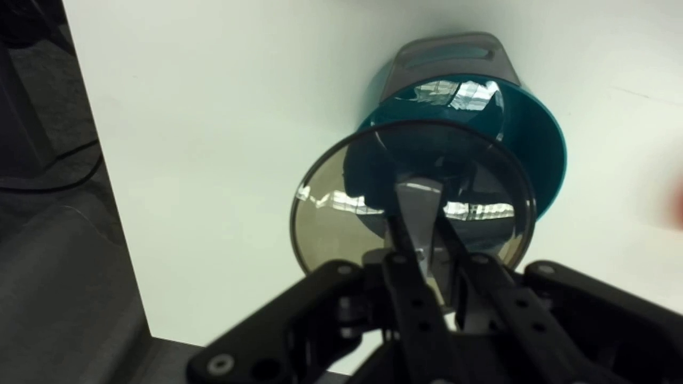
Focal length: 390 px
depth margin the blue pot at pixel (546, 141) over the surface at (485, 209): 0.055 m.
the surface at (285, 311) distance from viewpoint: 0.101 m.
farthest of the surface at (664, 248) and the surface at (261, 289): The surface at (261, 289).
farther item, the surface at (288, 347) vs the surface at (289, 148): The surface at (289, 148).
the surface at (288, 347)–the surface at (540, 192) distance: 0.197 m.
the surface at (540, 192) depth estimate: 0.235 m.
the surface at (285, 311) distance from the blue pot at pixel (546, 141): 0.188 m.
